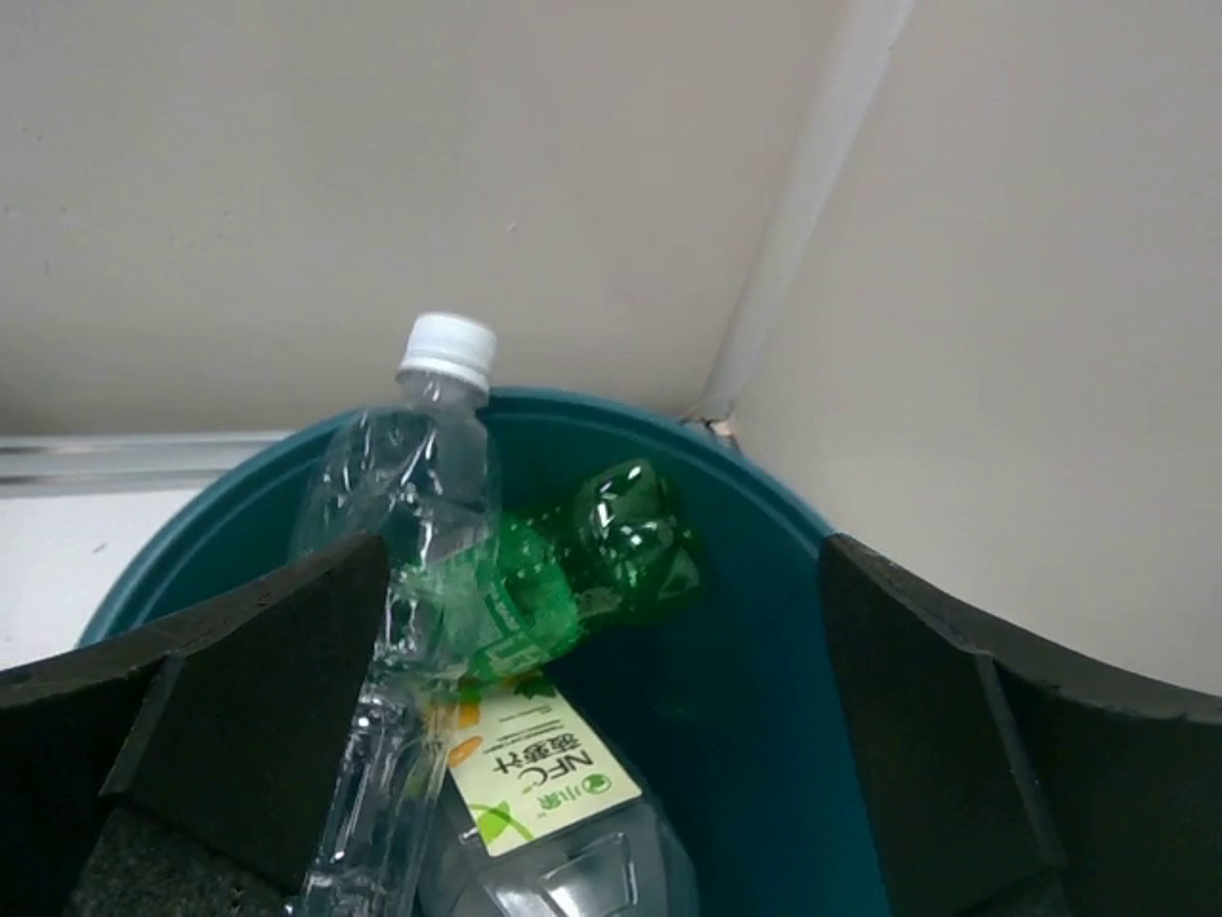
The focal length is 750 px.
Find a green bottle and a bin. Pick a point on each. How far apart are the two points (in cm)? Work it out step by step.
Green bottle: pixel (592, 562), depth ≈ 27.2 cm
Bin: pixel (718, 698), depth ≈ 33.0 cm
Offset across the image ≈ 8.7 cm
Depth offset = 33.0 - 27.2 = 5.8 cm
Total distance = sqrt(offset across the image^2 + depth offset^2) = sqrt(8.7^2 + 5.8^2) = 10.5 cm
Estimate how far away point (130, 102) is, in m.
0.437
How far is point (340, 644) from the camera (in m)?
0.125
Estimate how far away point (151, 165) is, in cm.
46.5
